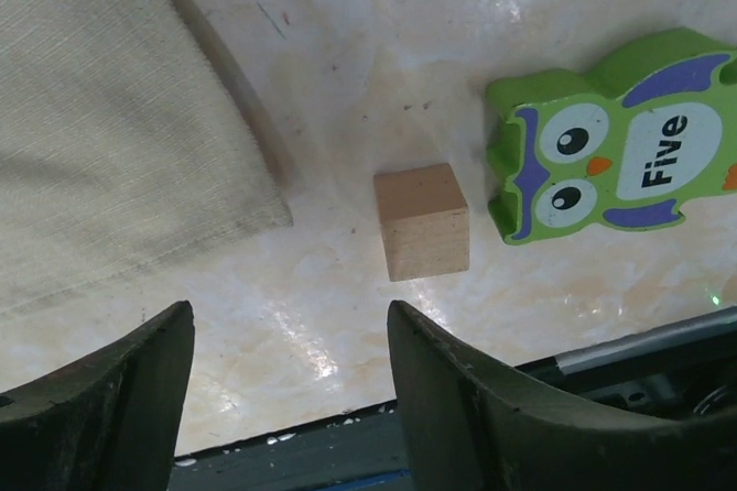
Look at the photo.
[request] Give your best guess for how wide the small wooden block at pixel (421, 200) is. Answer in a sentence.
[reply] Side to side, the width of the small wooden block at pixel (421, 200) is about 2.4 cm.
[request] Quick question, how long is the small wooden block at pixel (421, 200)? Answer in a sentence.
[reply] Taking its longest dimension, the small wooden block at pixel (421, 200) measures about 3.4 cm.
